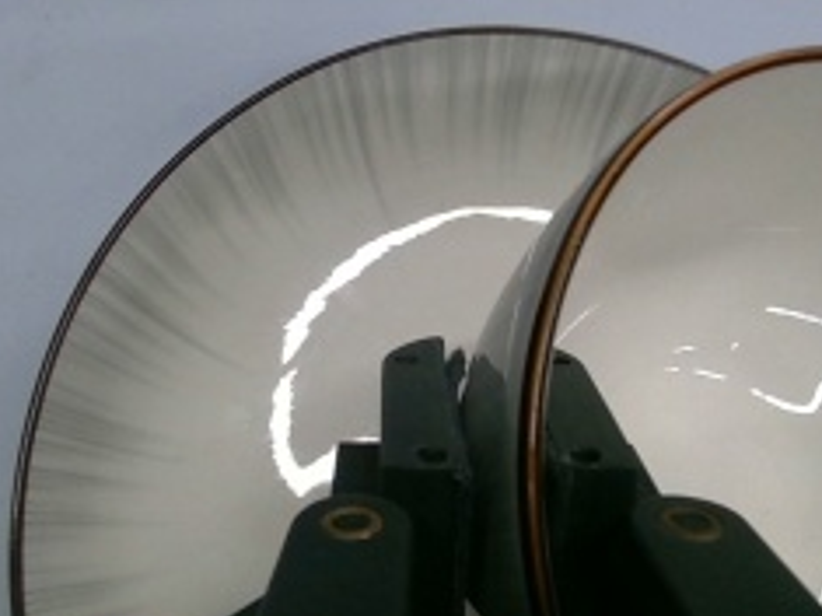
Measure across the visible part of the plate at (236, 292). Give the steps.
Physical size ≈ 13.7 cm
Edge pixels: (14, 612), (511, 28)
Apparent size = √((511 - 14)² + (612 - 28)²) = 767 px
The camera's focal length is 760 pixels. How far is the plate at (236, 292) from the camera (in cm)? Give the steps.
Depth = focal length · physical size / apparent size = 760 · 13.7 / 767 = 13.6 cm
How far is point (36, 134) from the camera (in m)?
0.160
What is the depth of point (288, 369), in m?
0.148
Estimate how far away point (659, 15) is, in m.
0.199
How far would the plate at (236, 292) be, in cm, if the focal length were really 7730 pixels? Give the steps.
Depth = focal length · physical size / apparent size = 7730 · 13.7 / 767 = 138.1 cm
